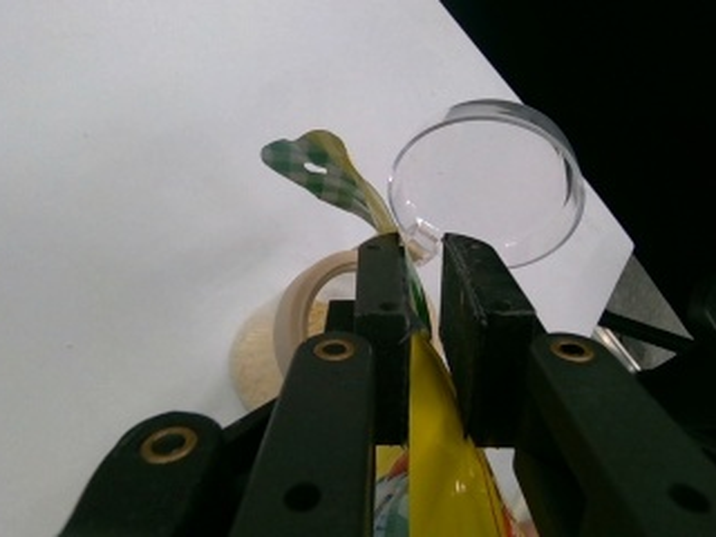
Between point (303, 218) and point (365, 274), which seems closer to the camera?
point (365, 274)

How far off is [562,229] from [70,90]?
10.87 inches

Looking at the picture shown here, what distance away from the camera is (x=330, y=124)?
1.190 ft

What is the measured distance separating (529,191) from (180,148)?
0.21 m

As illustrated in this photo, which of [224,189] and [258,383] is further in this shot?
[224,189]

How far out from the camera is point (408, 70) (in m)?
0.42

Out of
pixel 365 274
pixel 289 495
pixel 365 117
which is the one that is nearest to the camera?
pixel 289 495

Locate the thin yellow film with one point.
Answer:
(426, 392)

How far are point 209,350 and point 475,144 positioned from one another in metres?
0.18

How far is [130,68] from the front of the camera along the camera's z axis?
30.2 centimetres

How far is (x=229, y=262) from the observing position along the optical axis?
0.29 m

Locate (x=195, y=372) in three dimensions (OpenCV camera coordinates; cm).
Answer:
(-8.8, 5.6, 26.6)

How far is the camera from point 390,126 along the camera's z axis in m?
0.39

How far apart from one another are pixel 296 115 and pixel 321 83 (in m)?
0.04

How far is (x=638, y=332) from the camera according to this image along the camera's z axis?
4.318 feet

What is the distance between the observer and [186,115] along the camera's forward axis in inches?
12.21

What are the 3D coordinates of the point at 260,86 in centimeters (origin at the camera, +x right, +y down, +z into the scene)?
(-6.8, -12.8, 34.4)

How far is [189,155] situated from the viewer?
30.3 cm
